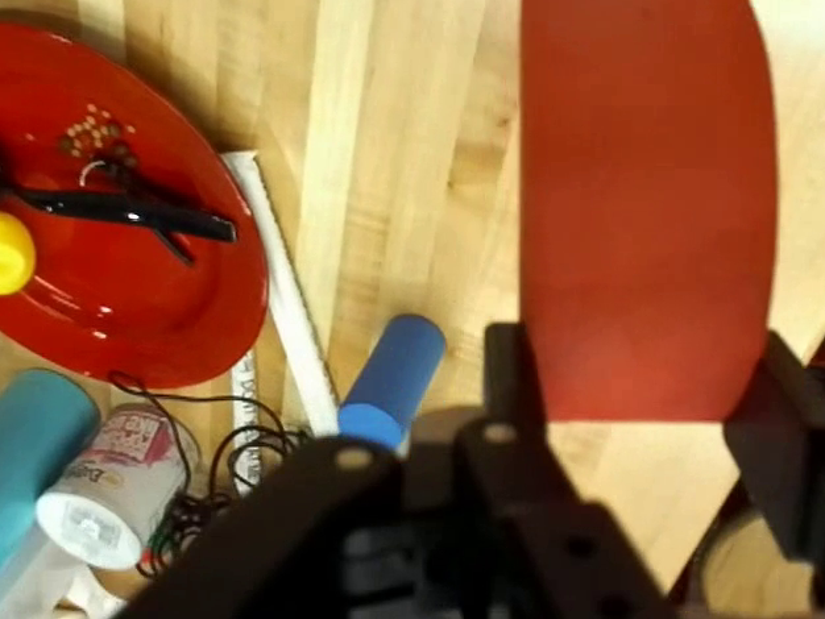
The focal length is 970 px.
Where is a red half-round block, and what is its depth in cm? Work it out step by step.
Position in the image: (649, 206)
Edge pixels: (521, 202), (775, 202)
Apparent size = 775 - 521 = 254 px
True size ≈ 3.9 cm
Depth = focal length × true size / apparent size = 970 × 3.9 / 254 = 14.9 cm
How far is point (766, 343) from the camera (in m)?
0.159
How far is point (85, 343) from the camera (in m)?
0.645
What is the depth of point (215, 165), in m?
0.510
